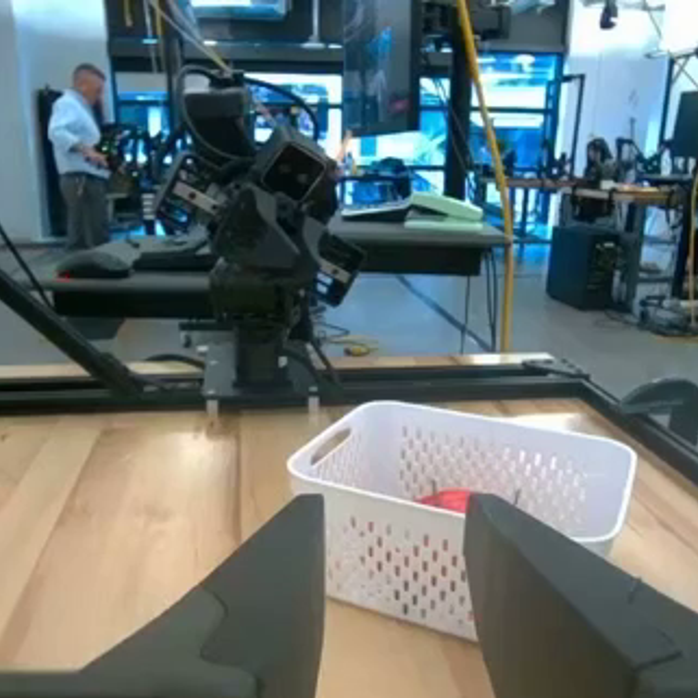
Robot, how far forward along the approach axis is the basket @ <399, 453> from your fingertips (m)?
0.394 m
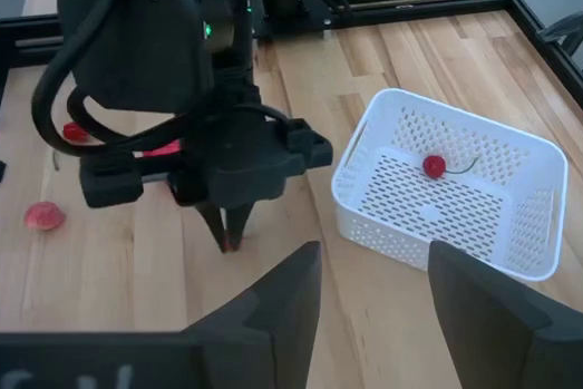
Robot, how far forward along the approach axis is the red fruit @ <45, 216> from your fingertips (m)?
0.218 m
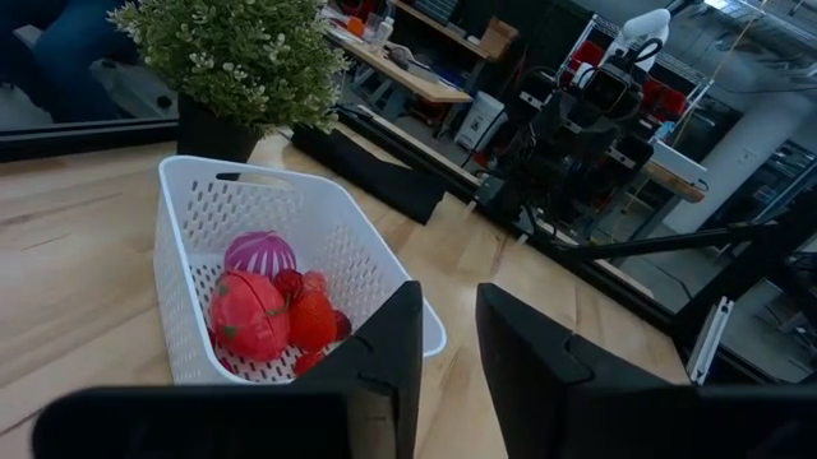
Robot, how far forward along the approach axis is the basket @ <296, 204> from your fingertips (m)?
0.249 m
